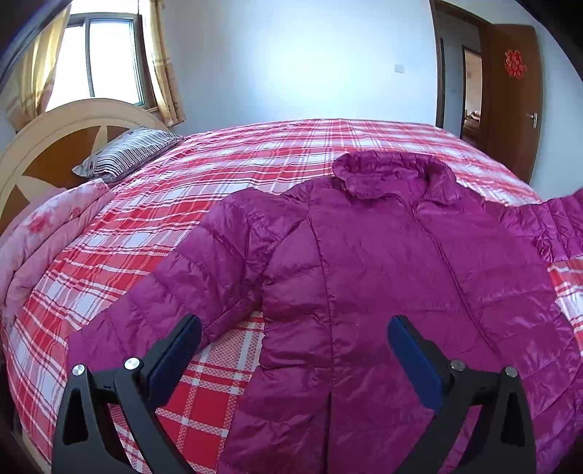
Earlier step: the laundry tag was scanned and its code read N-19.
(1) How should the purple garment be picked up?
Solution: Pinch a fold gently and lift slowly.
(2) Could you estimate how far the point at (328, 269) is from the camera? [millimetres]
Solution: 205
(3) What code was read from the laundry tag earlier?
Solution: The laundry tag code was N-19.
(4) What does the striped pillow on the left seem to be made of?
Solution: It seems to be covered in soft fabric.
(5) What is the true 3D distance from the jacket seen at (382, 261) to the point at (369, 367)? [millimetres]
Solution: 110
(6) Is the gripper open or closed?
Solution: The gripper is open, with its two black fingers apart.
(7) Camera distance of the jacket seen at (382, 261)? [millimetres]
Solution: 213
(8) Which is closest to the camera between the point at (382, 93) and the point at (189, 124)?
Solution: point at (382, 93)
